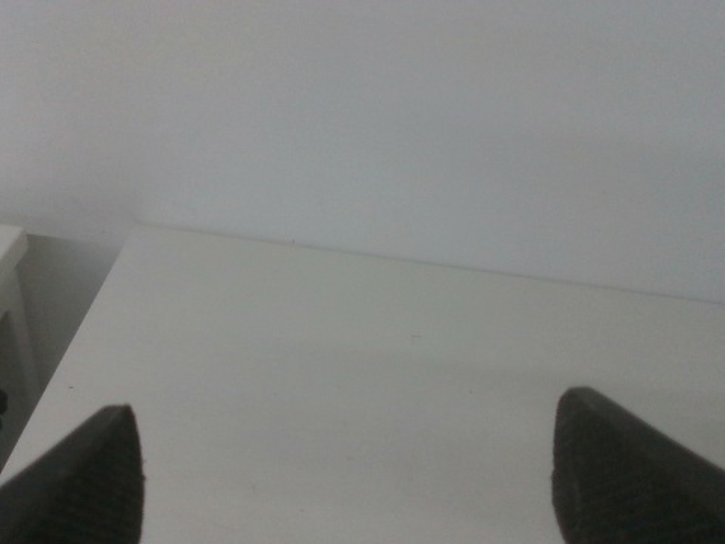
Question: is the spot at pixel (41, 339) nearer to camera compared to the spot at pixel (482, 80)
Answer: No.

Question: Determine whether the spot at pixel (432, 171) is positioned farther from the camera than the spot at pixel (32, 457).
Answer: Yes.

Question: How far would I have to move to get from the spot at pixel (482, 80) to the spot at pixel (432, 171) in a straight line? Tell me briefly.
Answer: approx 9.5 cm

Question: How far from the spot at pixel (330, 372) is the spot at pixel (32, 457)? Tell me briefly.
Answer: Estimated: 23.1 cm.

Question: Compute the depth of the spot at pixel (675, 174) in camera coordinates. Tell me briefly.
Answer: 64.5 cm from the camera.

